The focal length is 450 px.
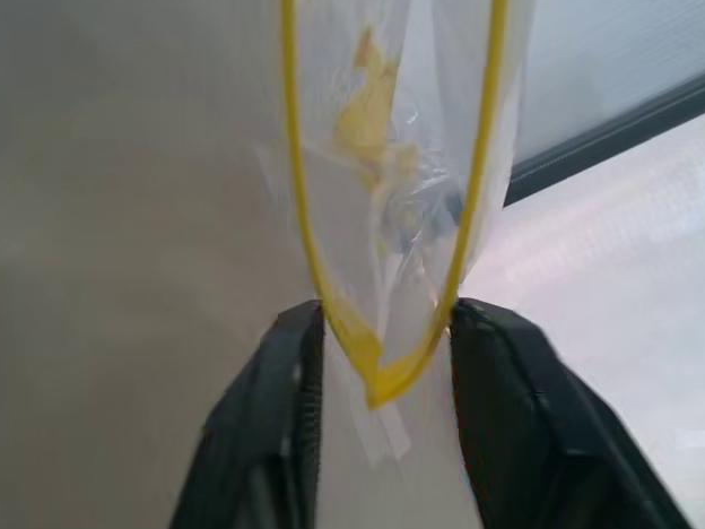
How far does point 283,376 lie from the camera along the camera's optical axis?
68mm

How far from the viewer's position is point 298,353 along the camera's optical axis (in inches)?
2.89

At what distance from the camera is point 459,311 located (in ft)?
0.301

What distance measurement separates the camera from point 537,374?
0.219 feet

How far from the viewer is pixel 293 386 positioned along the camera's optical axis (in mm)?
67

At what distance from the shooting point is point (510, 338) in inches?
2.90

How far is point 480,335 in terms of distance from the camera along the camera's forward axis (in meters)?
0.079

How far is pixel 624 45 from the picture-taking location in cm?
65.1

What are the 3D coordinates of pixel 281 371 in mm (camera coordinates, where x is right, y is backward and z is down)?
(-11, -69, 17)

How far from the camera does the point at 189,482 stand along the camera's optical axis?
0.201 feet
